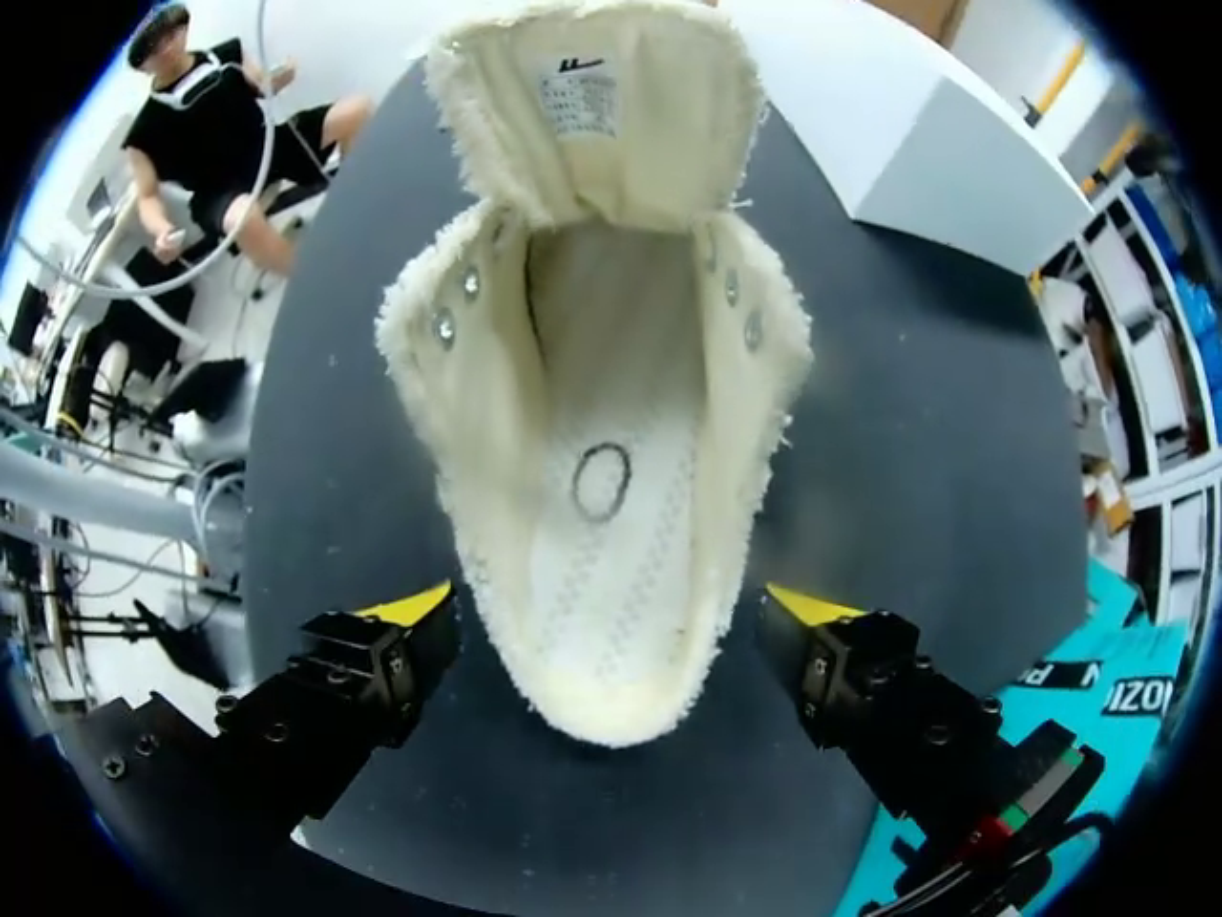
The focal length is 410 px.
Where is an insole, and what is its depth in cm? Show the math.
Location: (613, 291)
Endpoints: (545, 454), (696, 458)
Span in pixels = √((696 − 545)² + (458 − 454)²) = 151 px
Real span ≈ 6.1 cm
Depth = focal length × real span / span in pixels = 410 × 6.1 / 151 = 16.6 cm
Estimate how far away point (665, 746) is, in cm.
14.1
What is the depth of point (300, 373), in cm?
17.8
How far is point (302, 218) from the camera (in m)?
1.097
